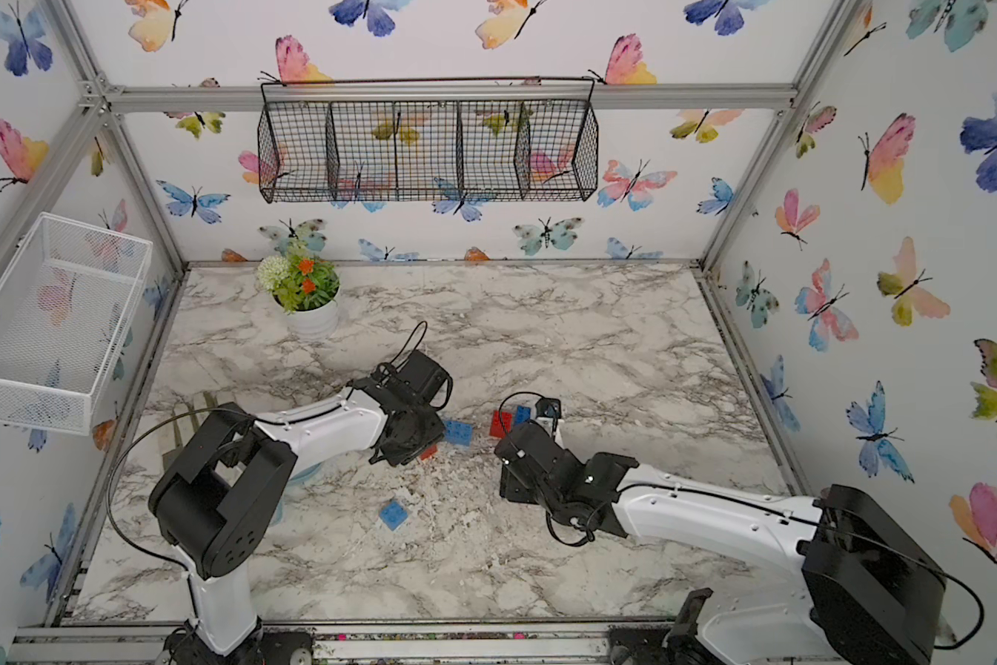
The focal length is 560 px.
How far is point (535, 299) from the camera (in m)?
1.169
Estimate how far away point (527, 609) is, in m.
0.798
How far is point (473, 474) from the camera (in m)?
0.929
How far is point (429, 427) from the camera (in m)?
0.844
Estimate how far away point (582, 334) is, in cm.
111.2
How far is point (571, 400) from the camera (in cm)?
101.8
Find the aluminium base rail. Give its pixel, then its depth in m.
(579, 652), 0.767 m
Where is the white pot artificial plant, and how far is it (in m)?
(308, 290), 0.992 m
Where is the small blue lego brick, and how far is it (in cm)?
(393, 514), 87.2 cm
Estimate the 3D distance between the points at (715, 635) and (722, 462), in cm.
39.3
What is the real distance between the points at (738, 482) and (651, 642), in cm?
31.0
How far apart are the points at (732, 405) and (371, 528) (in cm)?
68.0
